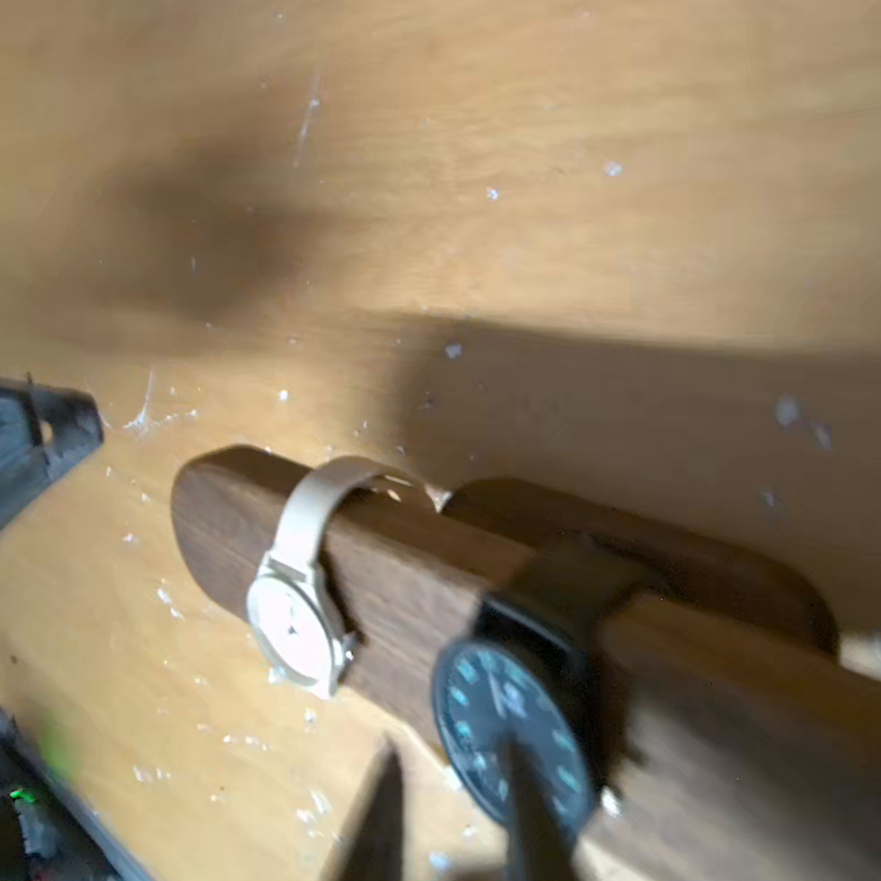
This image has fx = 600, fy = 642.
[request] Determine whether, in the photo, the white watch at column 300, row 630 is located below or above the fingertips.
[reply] In the photo, the white watch at column 300, row 630 is above the fingertips.
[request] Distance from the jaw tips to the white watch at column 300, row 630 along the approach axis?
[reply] Estimated 56 mm.
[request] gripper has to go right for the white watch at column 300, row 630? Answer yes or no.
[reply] No.
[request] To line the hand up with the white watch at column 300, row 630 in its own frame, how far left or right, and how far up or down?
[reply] It's 37 mm to the left and 24 mm down.
